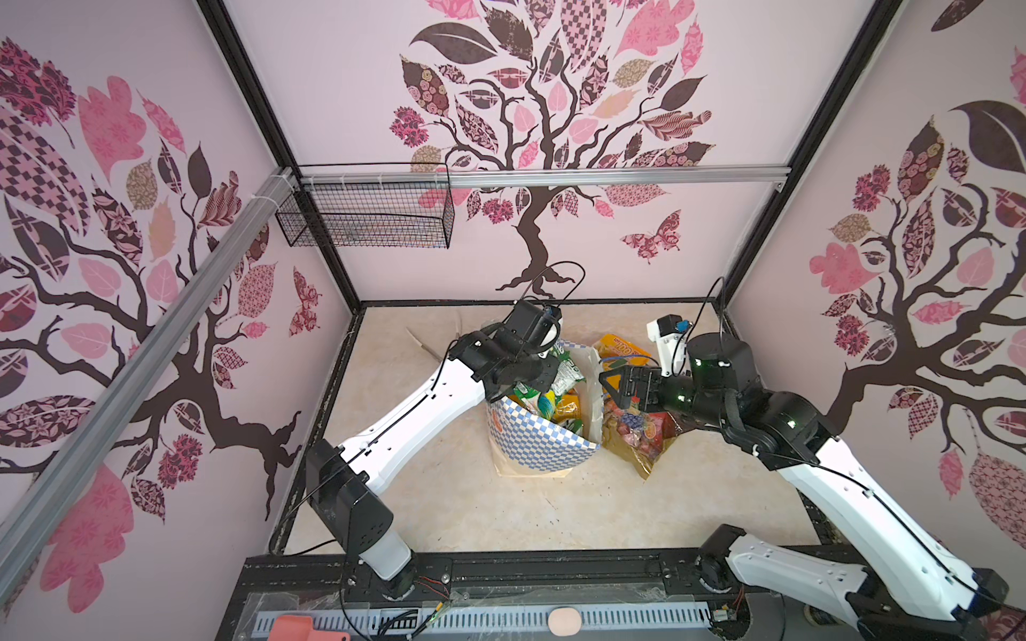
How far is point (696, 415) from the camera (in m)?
0.530
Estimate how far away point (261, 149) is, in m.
0.841
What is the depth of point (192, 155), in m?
0.663
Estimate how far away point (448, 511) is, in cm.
85.0
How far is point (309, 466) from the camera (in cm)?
44.4
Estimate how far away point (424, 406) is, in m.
0.474
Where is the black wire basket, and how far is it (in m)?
(356, 216), 1.241 m
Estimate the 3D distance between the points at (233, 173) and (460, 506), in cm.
82.1
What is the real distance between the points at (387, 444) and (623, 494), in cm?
61.3
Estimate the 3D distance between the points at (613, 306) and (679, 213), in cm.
32.6
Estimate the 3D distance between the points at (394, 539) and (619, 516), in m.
0.482
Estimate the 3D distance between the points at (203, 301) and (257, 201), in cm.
27.4
